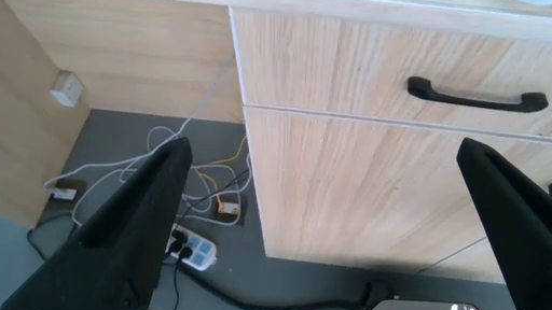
depth from camera for the point at x=136, y=115
(Unit: inches) Leave out the unit. 43.9
Which is farther from the spot the photo was taken from, the point at x=224, y=69 or the drawer fronts located at x=410, y=167? point at x=224, y=69
Determine whether the point at x=189, y=36 is located at a distance greater than 20 in from the camera. (yes/no) Yes.
Looking from the camera, how much further away is the point at x=187, y=214 than the point at x=326, y=150? (Unit: inches) Leave out the unit. 22.4
